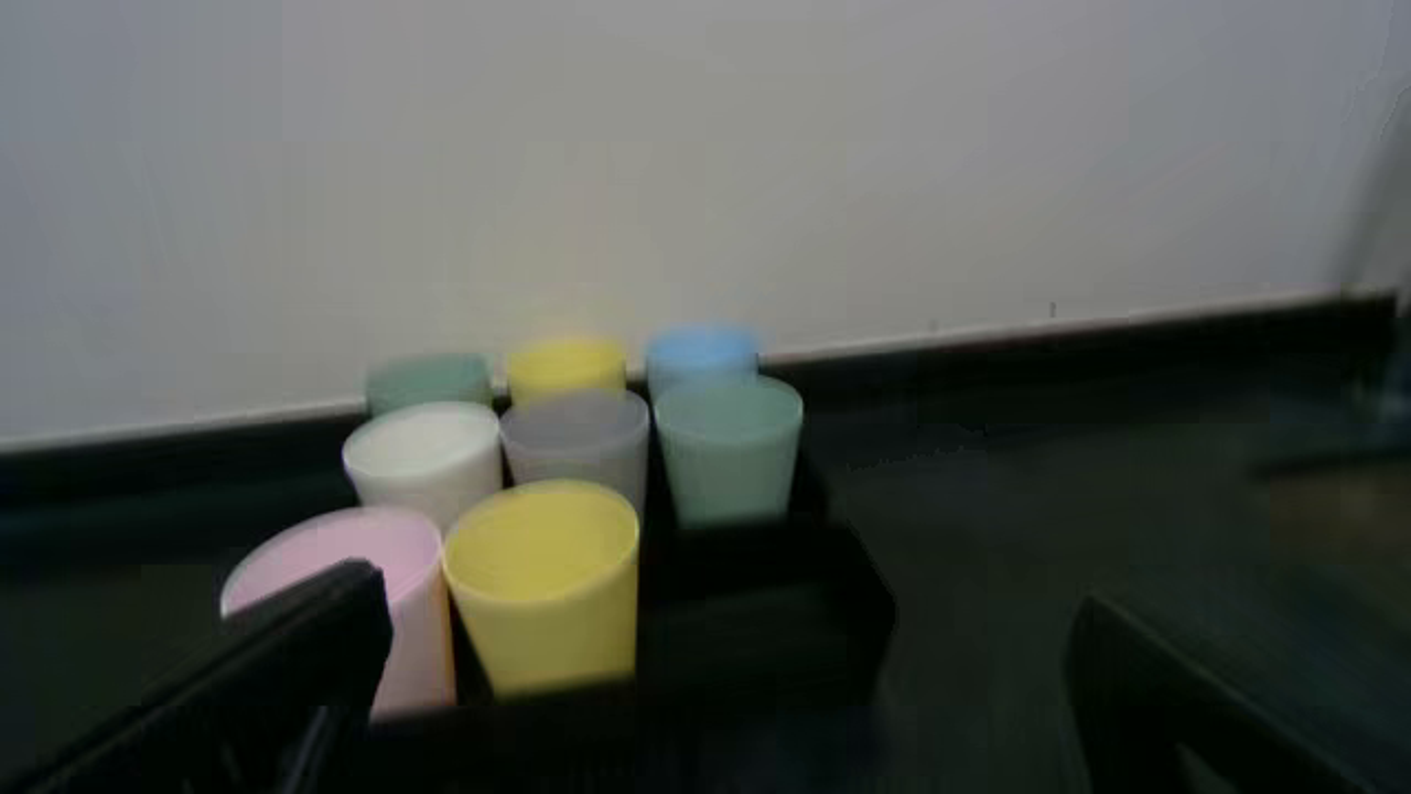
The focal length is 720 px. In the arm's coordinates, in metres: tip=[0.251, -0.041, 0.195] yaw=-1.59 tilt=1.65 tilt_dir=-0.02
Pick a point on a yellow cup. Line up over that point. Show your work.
Yellow cup: pixel (541, 543)
Spot straight below the gripper: below the picture
Gap right in the picture ~ -0.082 m
Gap up in the picture ~ 0.180 m
Picture right, in the arm's axes = (cos(yaw), sin(yaw)) = (cos(-1.59), sin(-1.59)) = (-0.019, -1.000)
Picture up, in the arm's axes = (-sin(yaw), cos(yaw)) = (1.000, -0.019)
Move = gap right * picture right + gap up * picture up = -0.082 * (-0.019, -1.000) + 0.180 * (1.000, -0.019) = (0.182, 0.079) m
New position = tip + move = (0.251, -0.041) + (0.182, 0.079) = (0.433, 0.038) m
Length of the move = sqrt(0.182**2 + 0.079**2) = 0.198 m
Lined up already (within 0.02 m)? 0.198 >= 0.02, so no
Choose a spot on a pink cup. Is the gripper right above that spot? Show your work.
Pink cup: pixel (389, 537)
Spot straight below the gripper: below the picture
Gap right in the picture ~ -0.140 m
Gap up in the picture ~ 0.165 m
Picture right, in the arm's axes = (cos(yaw), sin(yaw)) = (cos(-1.59), sin(-1.59)) = (-0.019, -1.000)
Picture up, in the arm's axes = (-sin(yaw), cos(yaw)) = (1.000, -0.019)
Move = gap right * picture right + gap up * picture up = -0.140 * (-0.019, -1.000) + 0.165 * (1.000, -0.019) = (0.168, 0.137) m
New position = tip + move = (0.251, -0.041) + (0.168, 0.137) = (0.419, 0.096) m
Length of the move = sqrt(0.168**2 + 0.137**2) = 0.217 m
Lined up (within 0.02 m)? 0.217 >= 0.02, so no
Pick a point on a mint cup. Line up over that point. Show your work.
Mint cup: pixel (728, 420)
Spot straight below the gripper: below the picture
Gap right in the picture ~ -0.004 m
Gap up in the picture ~ 0.289 m
Picture right, in the arm's axes = (cos(yaw), sin(yaw)) = (cos(-1.59), sin(-1.59)) = (-0.019, -1.000)
Picture up, in the arm's axes = (-sin(yaw), cos(yaw)) = (1.000, -0.019)
Move = gap right * picture right + gap up * picture up = -0.004 * (-0.019, -1.000) + 0.289 * (1.000, -0.019) = (0.289, -0.001) m
New position = tip + move = (0.251, -0.041) + (0.289, -0.001) = (0.540, -0.042) m
Length of the move = sqrt(0.289**2 + (-0.001)**2) = 0.289 m
Lined up already (within 0.02 m)? 0.289 >= 0.02, so no
